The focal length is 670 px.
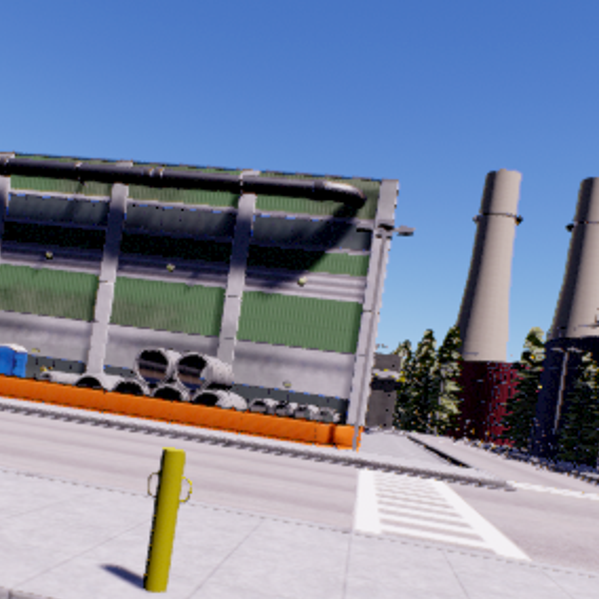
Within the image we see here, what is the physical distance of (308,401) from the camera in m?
38.9

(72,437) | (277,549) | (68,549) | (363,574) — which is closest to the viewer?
(68,549)

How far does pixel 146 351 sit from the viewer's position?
111ft

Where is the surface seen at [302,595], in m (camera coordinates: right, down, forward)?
(0.02, 2.70, 5.86)

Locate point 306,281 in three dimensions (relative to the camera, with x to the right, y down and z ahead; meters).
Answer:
(0.21, -0.86, 39.95)

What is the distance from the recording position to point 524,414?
263 ft

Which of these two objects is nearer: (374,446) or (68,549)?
(68,549)

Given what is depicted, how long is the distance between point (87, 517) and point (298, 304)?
3230 cm

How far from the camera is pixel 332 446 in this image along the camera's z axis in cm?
2980

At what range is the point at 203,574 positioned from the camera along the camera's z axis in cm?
601

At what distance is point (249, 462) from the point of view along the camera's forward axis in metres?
20.0

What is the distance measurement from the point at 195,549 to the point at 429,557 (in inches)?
129

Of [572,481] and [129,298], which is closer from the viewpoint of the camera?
[572,481]

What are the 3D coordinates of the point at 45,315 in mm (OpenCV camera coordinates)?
(-15973, 1027, 40822)

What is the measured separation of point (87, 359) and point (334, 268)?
15900 mm

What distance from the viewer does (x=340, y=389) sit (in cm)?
3872

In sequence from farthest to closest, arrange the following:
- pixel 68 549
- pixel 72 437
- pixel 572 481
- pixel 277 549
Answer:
pixel 572 481, pixel 72 437, pixel 277 549, pixel 68 549

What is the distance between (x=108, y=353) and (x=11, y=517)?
34420 millimetres

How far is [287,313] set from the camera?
39.8 metres

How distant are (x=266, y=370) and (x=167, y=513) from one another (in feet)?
112

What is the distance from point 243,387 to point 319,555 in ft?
105

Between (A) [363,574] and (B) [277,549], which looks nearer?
(A) [363,574]

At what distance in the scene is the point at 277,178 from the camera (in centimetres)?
3957
